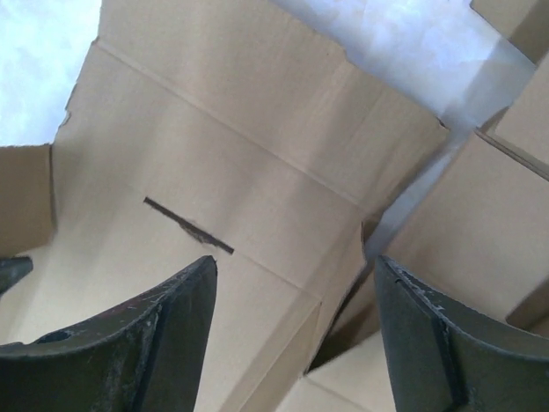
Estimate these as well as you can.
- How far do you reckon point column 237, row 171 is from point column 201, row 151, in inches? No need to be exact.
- The straight-line distance between point column 237, row 171 and point column 201, row 151 is 1 inch.
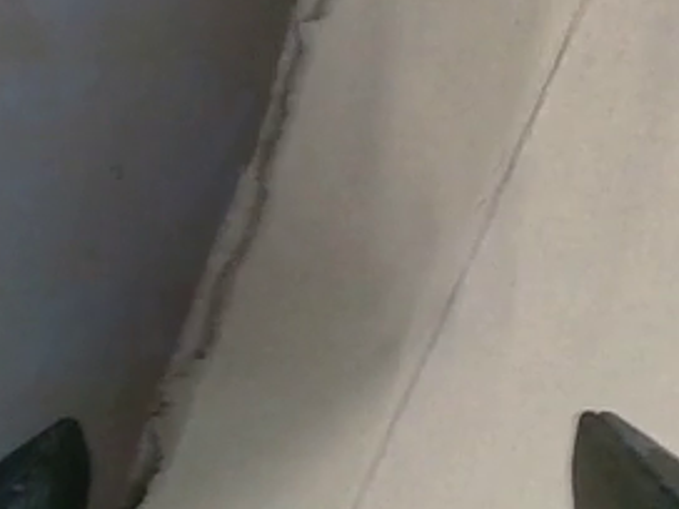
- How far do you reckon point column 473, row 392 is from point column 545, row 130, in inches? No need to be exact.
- The straight-line distance between point column 473, row 392 and point column 545, row 130 is 2 inches.
